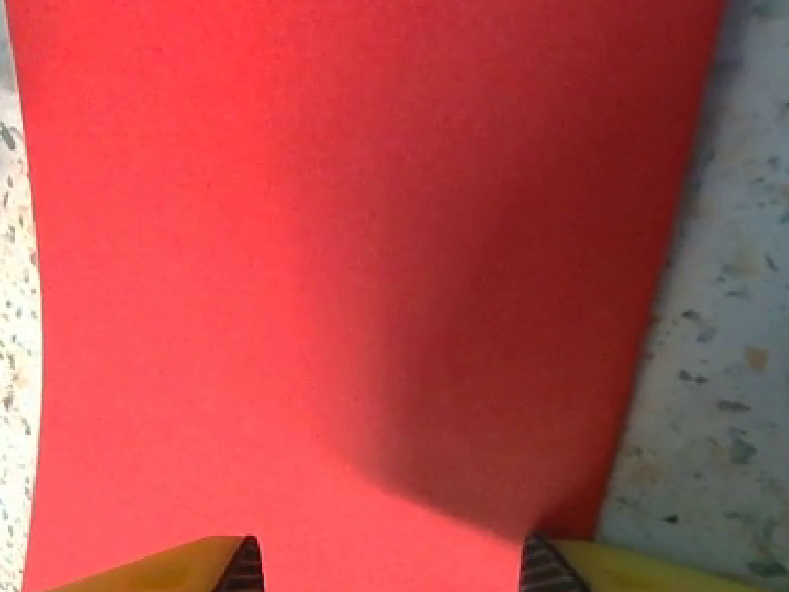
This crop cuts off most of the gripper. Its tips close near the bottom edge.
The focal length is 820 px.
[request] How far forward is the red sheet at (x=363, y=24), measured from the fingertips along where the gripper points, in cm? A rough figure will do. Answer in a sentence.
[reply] The forward offset of the red sheet at (x=363, y=24) from the gripper's fingertips along the gripper's axis is 2 cm.
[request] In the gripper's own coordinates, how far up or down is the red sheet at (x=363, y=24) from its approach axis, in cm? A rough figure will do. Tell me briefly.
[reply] Shift 6 cm up.
